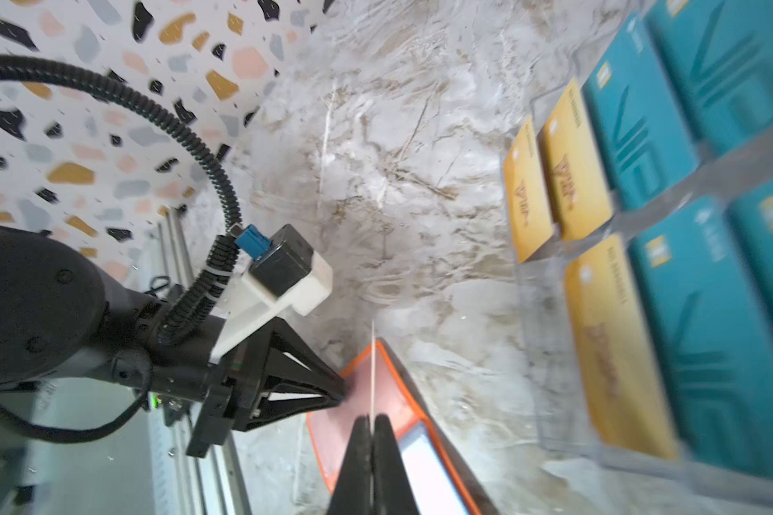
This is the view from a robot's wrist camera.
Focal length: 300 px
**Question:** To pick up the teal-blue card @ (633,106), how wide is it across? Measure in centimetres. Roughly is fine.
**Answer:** roughly 4 cm

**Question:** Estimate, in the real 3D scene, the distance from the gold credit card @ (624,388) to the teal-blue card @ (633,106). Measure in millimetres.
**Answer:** roughly 124 mm

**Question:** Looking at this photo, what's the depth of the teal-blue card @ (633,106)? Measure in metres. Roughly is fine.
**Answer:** roughly 0.14 m

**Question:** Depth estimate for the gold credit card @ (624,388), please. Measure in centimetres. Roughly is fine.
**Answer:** roughly 14 cm

